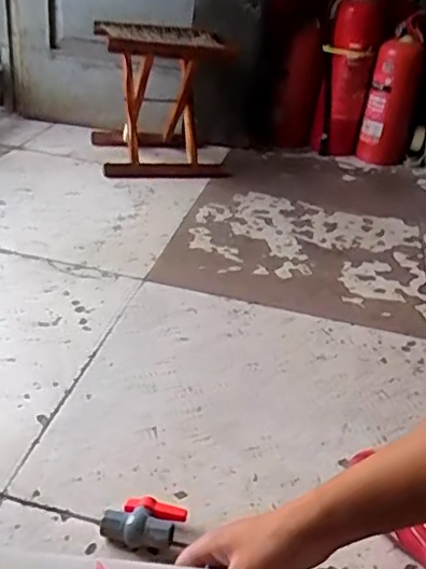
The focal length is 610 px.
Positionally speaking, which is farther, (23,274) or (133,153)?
(133,153)

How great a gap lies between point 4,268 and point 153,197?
1.412 ft

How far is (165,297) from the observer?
1020 millimetres

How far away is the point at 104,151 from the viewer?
1522mm

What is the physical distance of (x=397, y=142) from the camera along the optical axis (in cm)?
173.0

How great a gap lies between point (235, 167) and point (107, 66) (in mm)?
409

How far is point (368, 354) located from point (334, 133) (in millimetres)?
927

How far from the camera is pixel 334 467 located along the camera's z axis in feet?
2.433

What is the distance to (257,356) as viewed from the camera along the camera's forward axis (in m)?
0.909

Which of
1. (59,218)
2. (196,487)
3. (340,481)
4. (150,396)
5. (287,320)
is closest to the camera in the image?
(340,481)

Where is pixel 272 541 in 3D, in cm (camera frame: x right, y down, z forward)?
(4.4, 18.7, 43.3)

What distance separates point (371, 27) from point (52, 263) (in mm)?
1081

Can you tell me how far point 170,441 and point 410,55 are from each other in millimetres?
1278

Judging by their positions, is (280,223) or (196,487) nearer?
(196,487)

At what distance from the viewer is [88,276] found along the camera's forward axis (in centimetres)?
105.4

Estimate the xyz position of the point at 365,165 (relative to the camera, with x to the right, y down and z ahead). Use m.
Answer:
(0.408, -0.317, 1.685)

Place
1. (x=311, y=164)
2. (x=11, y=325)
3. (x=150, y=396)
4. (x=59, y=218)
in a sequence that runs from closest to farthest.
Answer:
(x=150, y=396) → (x=11, y=325) → (x=59, y=218) → (x=311, y=164)

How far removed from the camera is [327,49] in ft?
5.303

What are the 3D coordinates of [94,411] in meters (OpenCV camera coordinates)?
(-0.154, 0.164, 0.777)

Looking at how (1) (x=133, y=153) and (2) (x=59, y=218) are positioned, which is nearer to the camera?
(2) (x=59, y=218)

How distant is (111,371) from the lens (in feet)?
2.783

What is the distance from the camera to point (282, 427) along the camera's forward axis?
0.785 metres

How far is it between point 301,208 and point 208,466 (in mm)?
810
